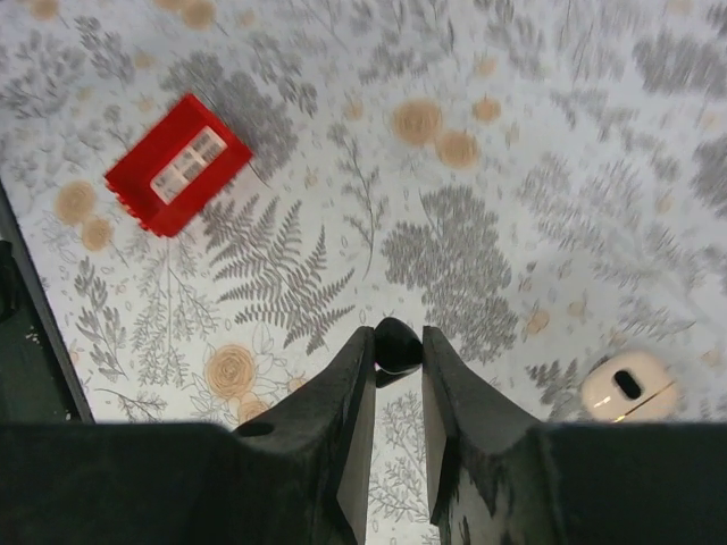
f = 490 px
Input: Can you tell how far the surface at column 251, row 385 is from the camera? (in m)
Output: Maybe 0.368 meters.
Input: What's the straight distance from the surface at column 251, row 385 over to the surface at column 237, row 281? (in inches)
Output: Straight line: 3.2 inches.
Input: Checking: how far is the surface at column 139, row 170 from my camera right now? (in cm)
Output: The depth is 41.4 centimeters.
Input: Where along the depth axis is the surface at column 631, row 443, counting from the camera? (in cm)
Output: 3.1 centimeters.
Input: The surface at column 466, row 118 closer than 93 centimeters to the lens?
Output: Yes.
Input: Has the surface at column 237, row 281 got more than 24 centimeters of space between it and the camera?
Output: Yes.
